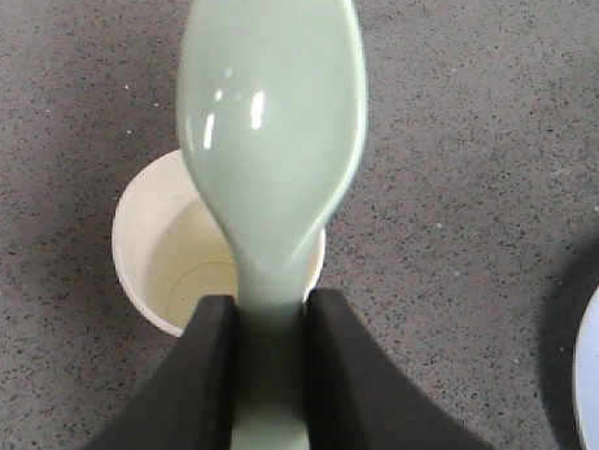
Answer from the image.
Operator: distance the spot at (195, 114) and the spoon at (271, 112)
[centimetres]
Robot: 1.3 cm
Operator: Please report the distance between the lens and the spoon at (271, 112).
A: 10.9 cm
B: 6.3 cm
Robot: A: 10.9 cm
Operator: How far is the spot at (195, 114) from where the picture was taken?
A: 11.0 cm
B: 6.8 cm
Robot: A: 11.0 cm
